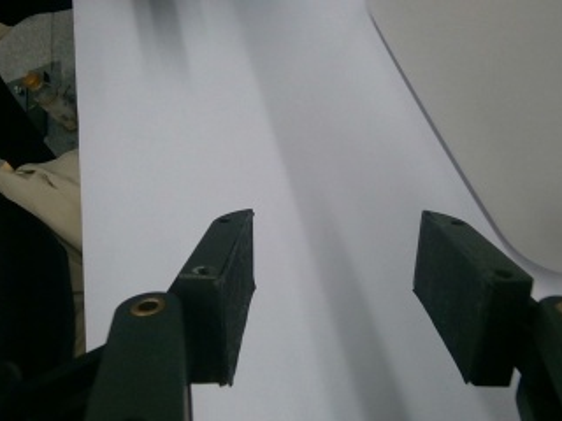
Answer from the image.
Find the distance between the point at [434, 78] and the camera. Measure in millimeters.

239 millimeters

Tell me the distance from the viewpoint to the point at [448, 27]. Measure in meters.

0.257 meters

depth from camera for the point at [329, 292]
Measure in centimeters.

19.0 centimeters

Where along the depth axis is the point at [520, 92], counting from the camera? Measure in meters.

0.222 meters

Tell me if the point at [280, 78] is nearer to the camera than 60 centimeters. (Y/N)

Y

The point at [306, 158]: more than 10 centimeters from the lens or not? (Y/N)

Y

